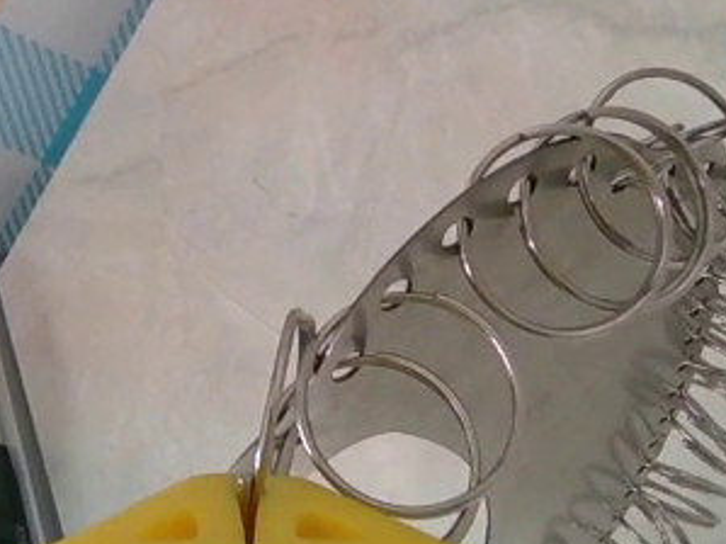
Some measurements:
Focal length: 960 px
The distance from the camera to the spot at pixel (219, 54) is 21.1 in.
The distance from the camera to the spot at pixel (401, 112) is 15.9 in.
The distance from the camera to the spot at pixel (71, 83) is 27.6 in.
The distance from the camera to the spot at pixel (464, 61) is 15.2 in.
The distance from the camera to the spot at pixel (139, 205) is 21.8 in.
